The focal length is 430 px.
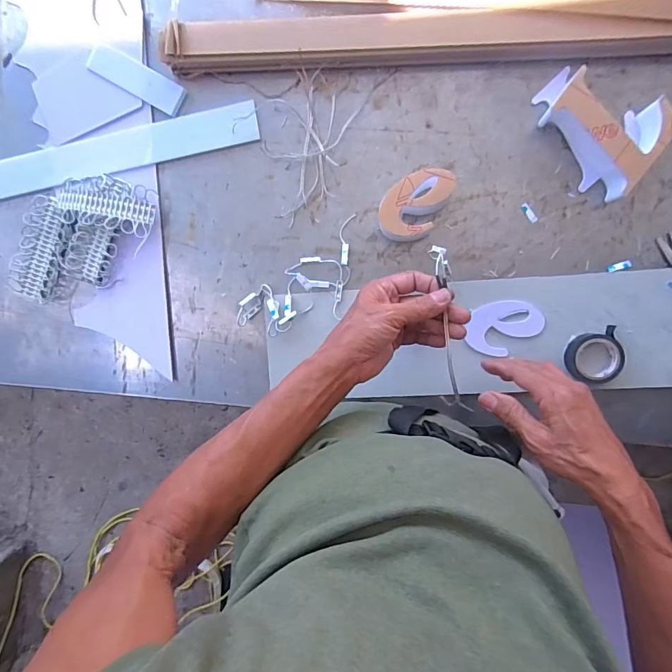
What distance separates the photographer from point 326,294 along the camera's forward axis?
543 millimetres

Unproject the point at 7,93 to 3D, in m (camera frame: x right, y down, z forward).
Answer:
(-0.452, -0.333, 0.573)

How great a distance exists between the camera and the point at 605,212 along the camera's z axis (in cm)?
50.9

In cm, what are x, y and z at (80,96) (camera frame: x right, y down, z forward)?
(-33.7, -31.6, 55.3)

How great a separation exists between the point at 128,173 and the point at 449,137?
41.0 centimetres

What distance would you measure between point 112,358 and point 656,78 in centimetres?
75.1

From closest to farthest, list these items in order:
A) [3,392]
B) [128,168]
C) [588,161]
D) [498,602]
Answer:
[498,602] < [588,161] < [128,168] < [3,392]

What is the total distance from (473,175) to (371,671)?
499 mm

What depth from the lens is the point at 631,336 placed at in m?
0.52

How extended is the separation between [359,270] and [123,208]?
31.3 centimetres

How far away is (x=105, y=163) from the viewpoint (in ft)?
1.83

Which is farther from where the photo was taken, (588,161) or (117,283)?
(117,283)

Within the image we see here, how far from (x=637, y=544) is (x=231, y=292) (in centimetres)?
48.8

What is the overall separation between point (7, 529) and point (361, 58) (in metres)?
1.79

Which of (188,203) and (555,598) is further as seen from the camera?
(188,203)

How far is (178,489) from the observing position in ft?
1.19

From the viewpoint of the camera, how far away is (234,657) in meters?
0.22

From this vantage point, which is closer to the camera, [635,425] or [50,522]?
[635,425]

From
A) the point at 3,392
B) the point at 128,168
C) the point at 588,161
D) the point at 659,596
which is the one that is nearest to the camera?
the point at 659,596

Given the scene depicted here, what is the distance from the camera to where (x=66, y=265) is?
0.57 metres

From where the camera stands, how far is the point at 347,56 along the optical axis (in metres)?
0.51

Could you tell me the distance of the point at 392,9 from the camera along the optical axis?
507 millimetres

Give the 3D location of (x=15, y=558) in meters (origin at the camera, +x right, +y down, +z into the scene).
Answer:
(-1.074, 0.746, 1.403)
